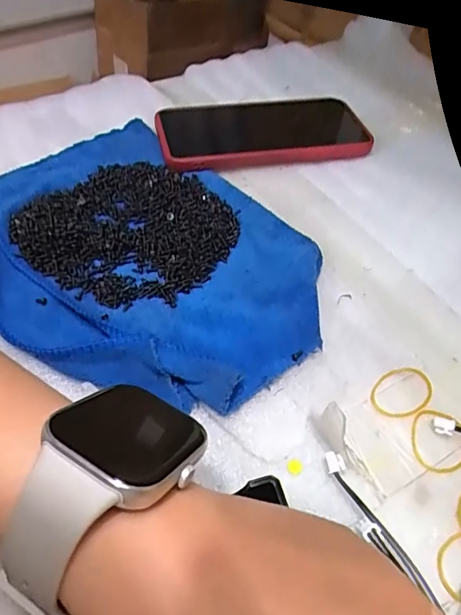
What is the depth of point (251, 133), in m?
0.368
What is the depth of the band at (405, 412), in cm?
24.5
